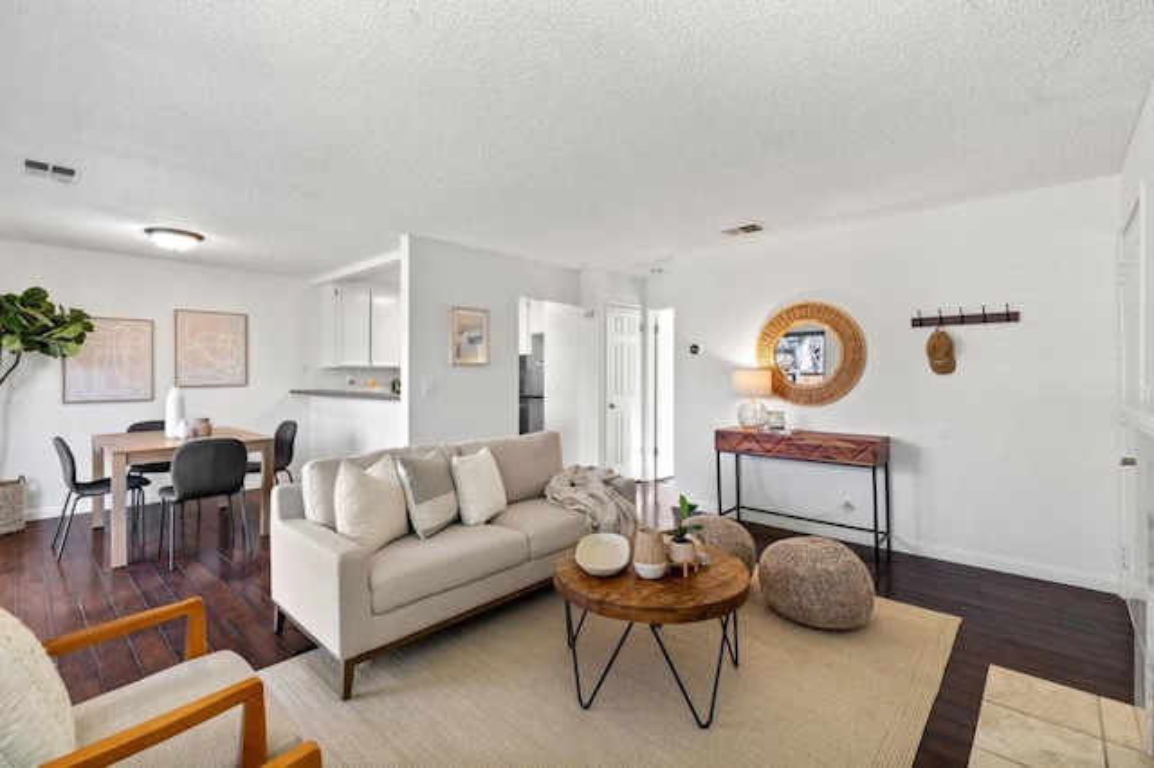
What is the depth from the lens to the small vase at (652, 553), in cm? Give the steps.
Edge pixels: (650, 527), (650, 580)
Real size across the view: about 20.8 cm
Size in the image = 580 - 527 = 53 px
Focal length: about 540 px
Distance from the camera = focal length * real size / size in the image = 540 * 20.8 / 53 = 211.9 cm
